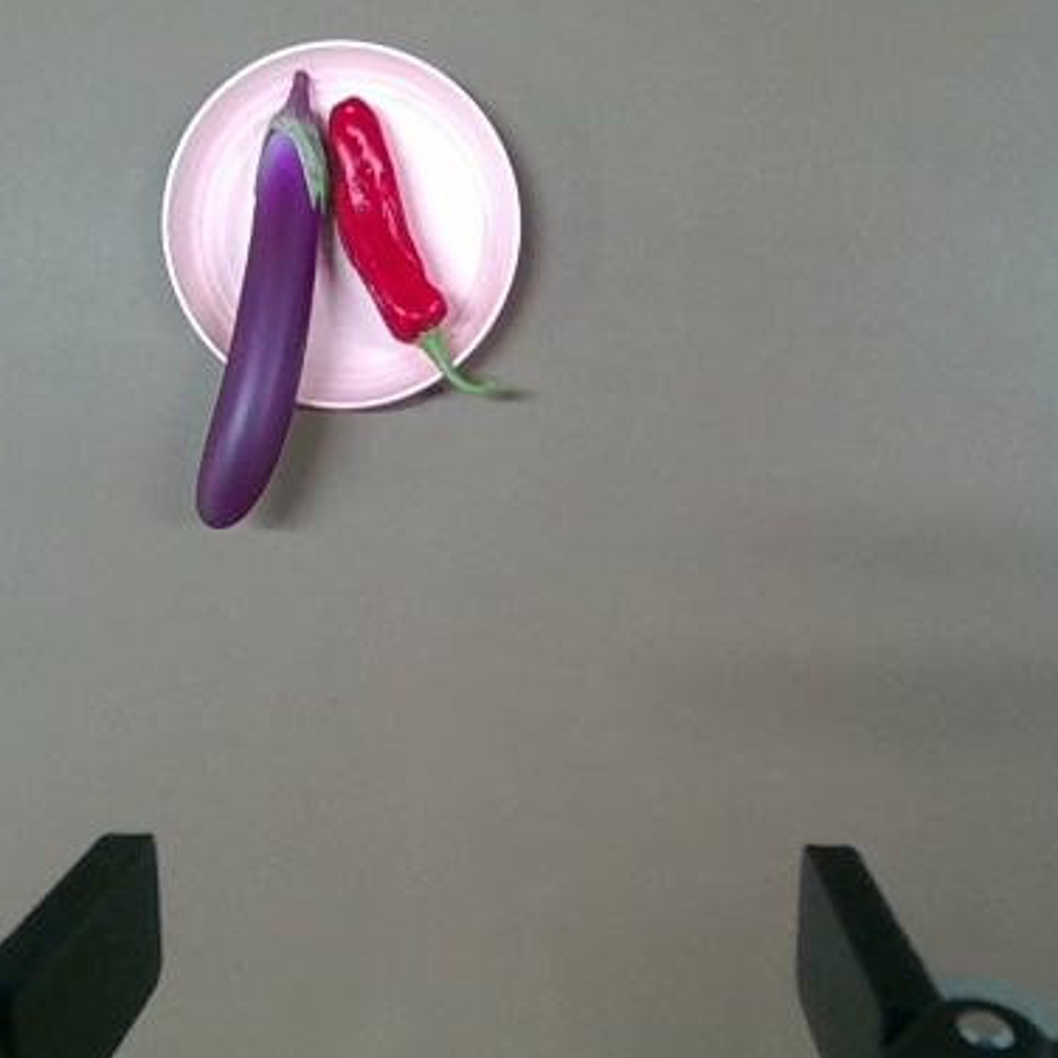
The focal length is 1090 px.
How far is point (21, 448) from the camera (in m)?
0.643
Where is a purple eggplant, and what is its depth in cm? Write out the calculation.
Pixel: (254, 400)
Endpoints: (230, 524), (311, 102)
Size in the image = √((311 − 230)² + (524 − 102)²) = 430 px
True size ≈ 23.7 cm
Depth = focal length × true size / size in the image = 1090 × 23.7 / 430 = 60.1 cm
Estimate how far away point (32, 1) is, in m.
0.618
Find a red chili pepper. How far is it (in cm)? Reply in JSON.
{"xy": [367, 201], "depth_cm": 59.0}
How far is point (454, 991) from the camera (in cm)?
66.0
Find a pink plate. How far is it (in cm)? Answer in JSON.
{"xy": [457, 173], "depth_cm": 61.2}
